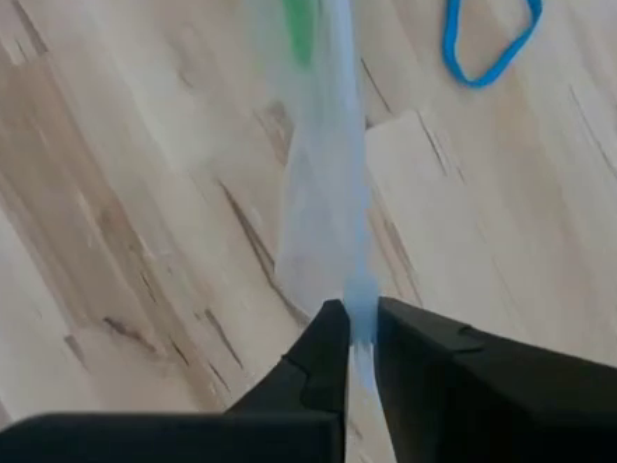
Query: Find the real distance, not the image one, between point (x=540, y=62) and point (x=132, y=203). Answer in centimetres.
Result: 21.6
Query: Find the real distance, not the image one, between point (x=224, y=343) and point (x=119, y=367). Answer in centimetres.
Result: 5.5
Query: Find the real distance, not the image one, between point (x=18, y=175) and point (x=178, y=307). Answer in centimetres.
Result: 10.0
Query: Determine whether point (x=132, y=203) is positioned at a distance of less than 30 cm from the camera. Return a boolean.
Result: true
